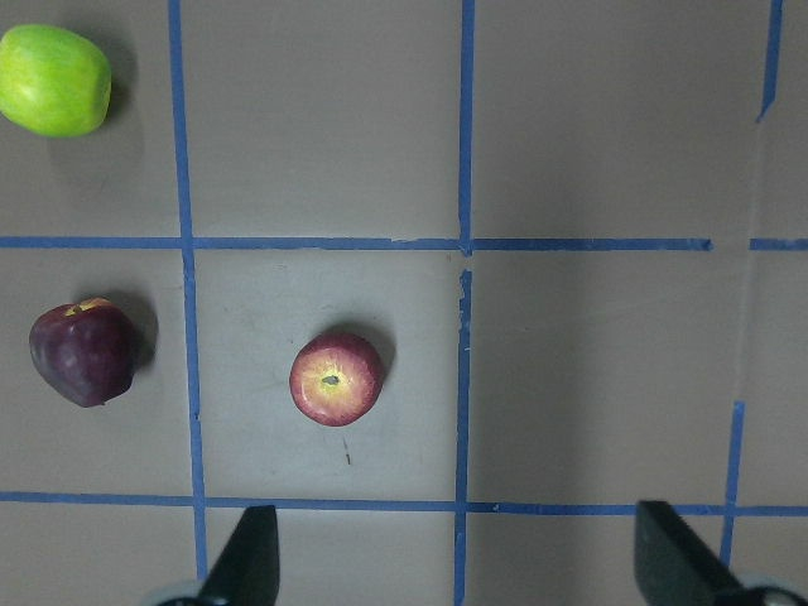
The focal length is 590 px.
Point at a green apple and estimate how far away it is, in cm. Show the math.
Position in the image: (54, 72)
Opposite edges: (55, 27), (55, 136)
Apparent span = 136 − 27 = 109 px
True span ≈ 8.0 cm
Distance from the camera = focal length × true span ÷ apparent span = 590 × 8.0 ÷ 109 = 43.3 cm
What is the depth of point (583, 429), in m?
0.52
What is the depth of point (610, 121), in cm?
47.9
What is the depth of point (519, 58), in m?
0.47
